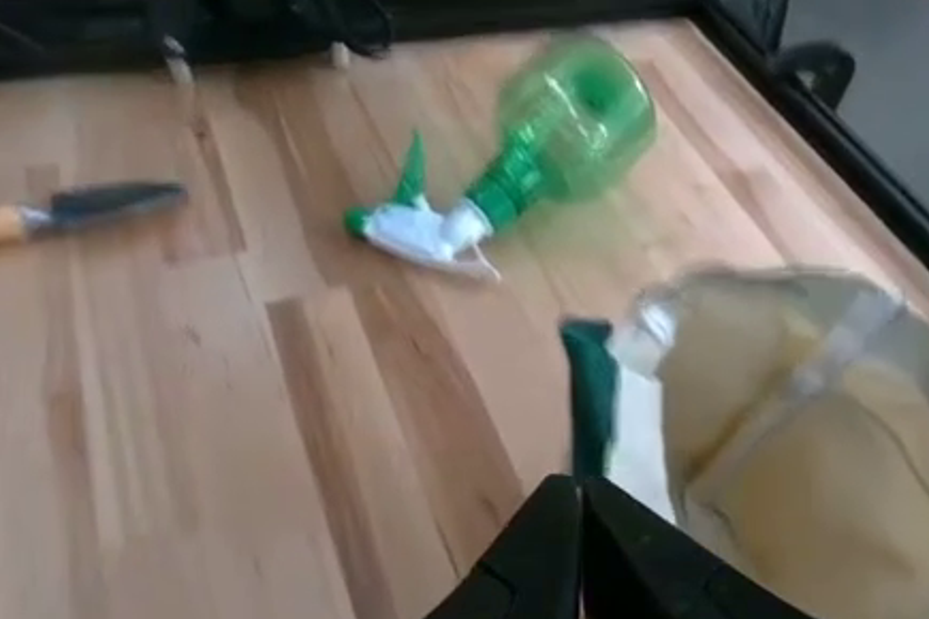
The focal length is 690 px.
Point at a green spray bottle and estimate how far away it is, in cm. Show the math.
Position in the image: (577, 107)
Endpoints: (395, 254), (629, 65)
Apparent size = √((629 - 395)² + (254 - 65)²) = 301 px
Physical size ≈ 17.2 cm
Depth = focal length · physical size / apparent size = 690 · 17.2 / 301 = 39.4 cm
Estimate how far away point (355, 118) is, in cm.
46.3
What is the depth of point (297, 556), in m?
0.293
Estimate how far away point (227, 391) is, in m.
0.333
